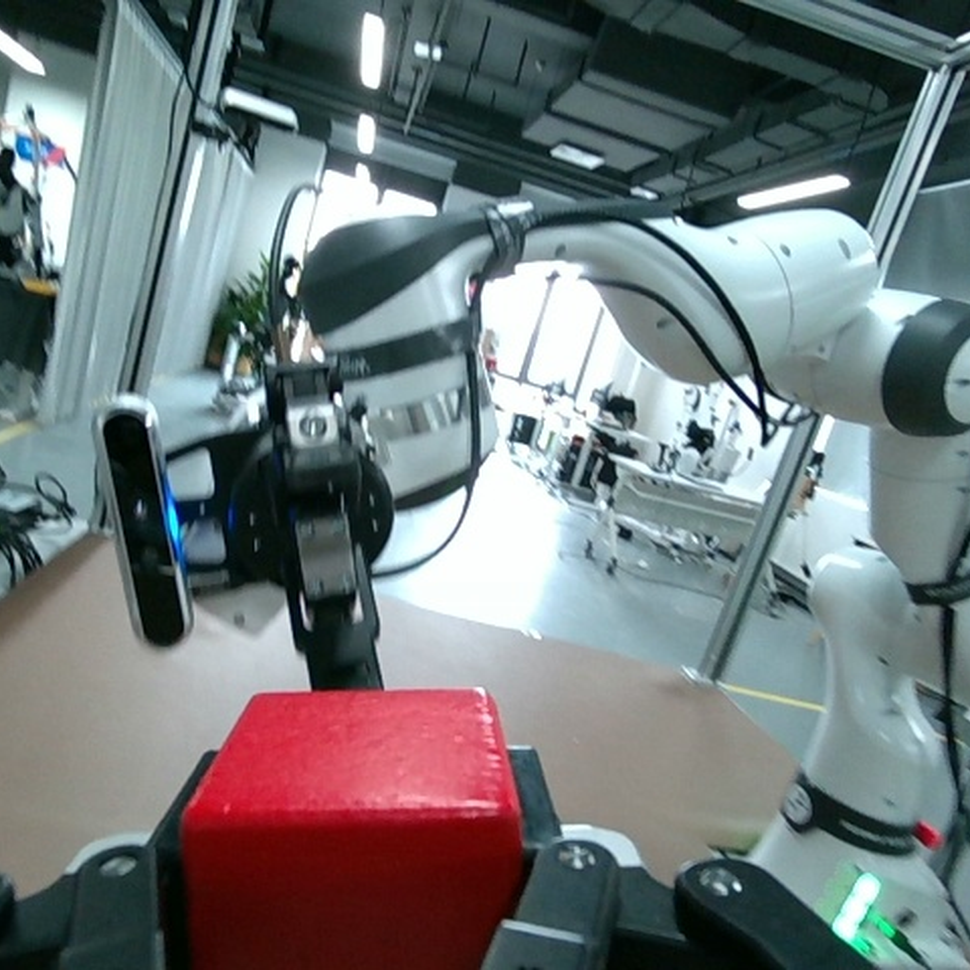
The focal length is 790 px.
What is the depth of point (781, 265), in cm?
51.1
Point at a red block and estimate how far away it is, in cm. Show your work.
Pixel: (354, 819)
Opposite edges: (182, 829), (520, 829)
Size in pixels = 520 - 182 = 338 px
Physical size: about 5.1 cm
Depth = focal length * physical size / size in pixels = 790 * 5.1 / 338 = 11.9 cm
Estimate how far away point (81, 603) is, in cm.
109.7
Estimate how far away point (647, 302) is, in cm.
51.0
